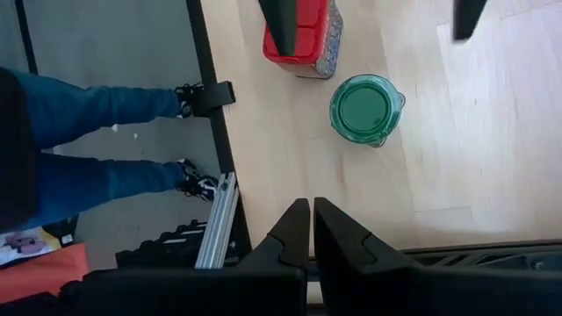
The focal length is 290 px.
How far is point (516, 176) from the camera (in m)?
0.245
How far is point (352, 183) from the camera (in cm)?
29.3
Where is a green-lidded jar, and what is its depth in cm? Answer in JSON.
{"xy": [367, 102], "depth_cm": 18.1}
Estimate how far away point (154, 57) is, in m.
1.345
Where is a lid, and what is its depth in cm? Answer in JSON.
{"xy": [301, 57], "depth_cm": 21.9}
